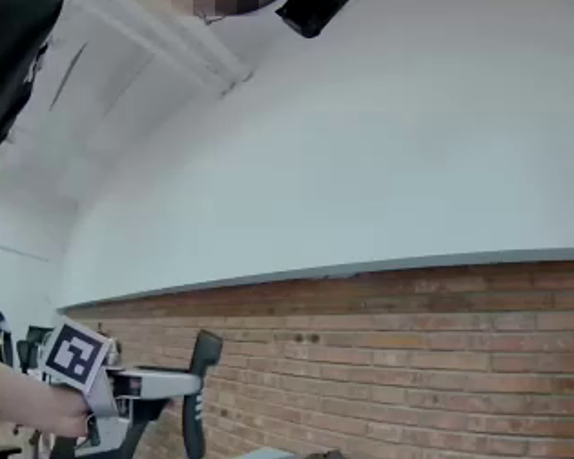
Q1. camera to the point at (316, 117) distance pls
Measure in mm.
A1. About 1138 mm.

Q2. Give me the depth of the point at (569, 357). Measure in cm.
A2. About 43.7 cm.

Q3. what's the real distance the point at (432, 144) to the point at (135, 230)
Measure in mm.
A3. About 1781 mm.

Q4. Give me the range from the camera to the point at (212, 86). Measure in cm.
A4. About 170.0 cm.

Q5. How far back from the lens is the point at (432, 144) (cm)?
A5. About 79.6 cm.

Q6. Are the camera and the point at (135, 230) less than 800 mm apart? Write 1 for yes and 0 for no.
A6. 0

